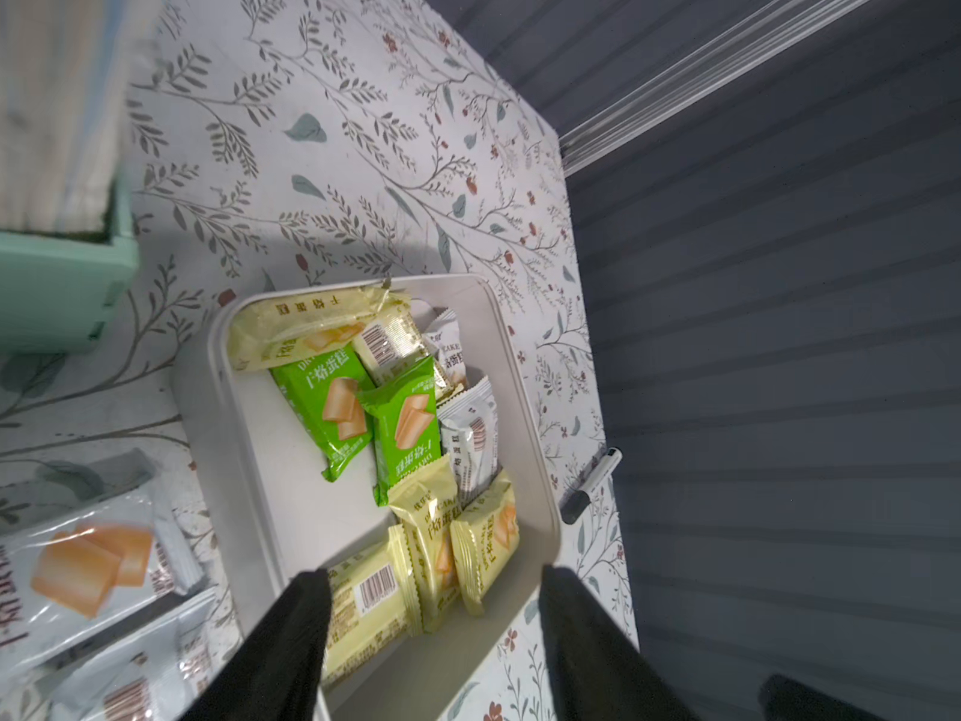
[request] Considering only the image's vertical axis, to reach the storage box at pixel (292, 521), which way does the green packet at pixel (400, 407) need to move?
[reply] down
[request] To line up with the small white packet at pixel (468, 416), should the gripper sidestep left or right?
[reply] right
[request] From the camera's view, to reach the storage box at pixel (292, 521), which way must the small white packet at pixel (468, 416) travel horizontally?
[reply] left
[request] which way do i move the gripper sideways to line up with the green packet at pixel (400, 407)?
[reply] left
